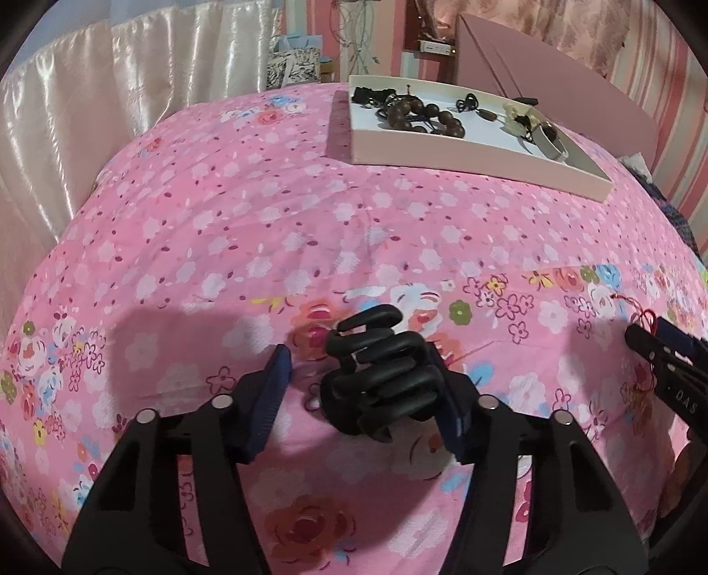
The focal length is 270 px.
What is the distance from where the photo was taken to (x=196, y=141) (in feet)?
0.787

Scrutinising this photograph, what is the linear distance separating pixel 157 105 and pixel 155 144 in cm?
19.4

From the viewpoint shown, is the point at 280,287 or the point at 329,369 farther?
the point at 280,287

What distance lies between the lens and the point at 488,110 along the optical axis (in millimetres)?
332

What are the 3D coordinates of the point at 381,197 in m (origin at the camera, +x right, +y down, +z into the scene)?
(0.020, -0.063, 0.196)

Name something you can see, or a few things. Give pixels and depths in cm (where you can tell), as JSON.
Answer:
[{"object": "tray", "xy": [465, 151], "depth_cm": 20.6}, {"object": "satin curtain", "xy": [89, 111]}]

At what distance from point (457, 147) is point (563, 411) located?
214 millimetres

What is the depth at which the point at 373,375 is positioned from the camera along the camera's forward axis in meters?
0.081

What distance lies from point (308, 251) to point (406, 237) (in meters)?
0.063

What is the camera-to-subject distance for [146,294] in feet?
0.456

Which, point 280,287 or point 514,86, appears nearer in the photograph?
point 280,287

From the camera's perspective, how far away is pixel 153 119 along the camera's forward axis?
347 millimetres

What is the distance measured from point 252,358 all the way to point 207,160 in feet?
0.620

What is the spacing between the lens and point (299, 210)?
0.186 metres

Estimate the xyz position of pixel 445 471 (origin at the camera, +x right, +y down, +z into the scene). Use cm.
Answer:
(4.0, 8.2, 9.3)

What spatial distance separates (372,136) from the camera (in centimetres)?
20.0

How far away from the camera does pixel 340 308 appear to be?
0.141 metres

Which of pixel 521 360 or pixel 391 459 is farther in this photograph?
pixel 521 360
